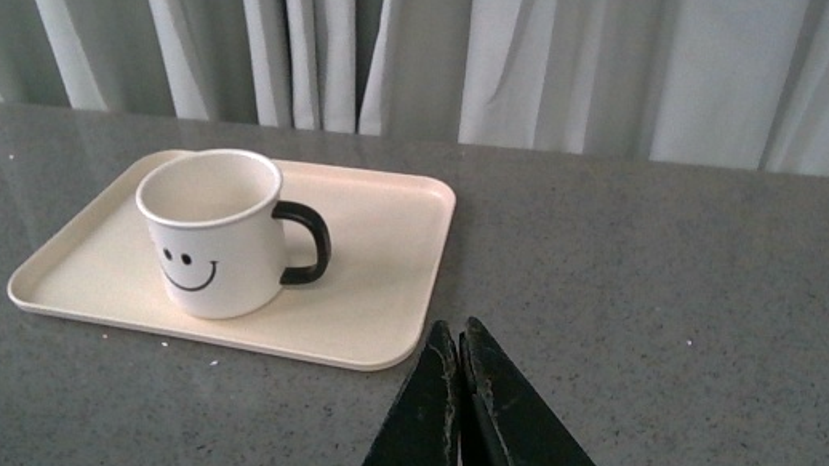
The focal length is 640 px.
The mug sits 0.477 meters from the camera.
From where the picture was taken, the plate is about 0.444 meters away.
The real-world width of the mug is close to 0.097 meters.
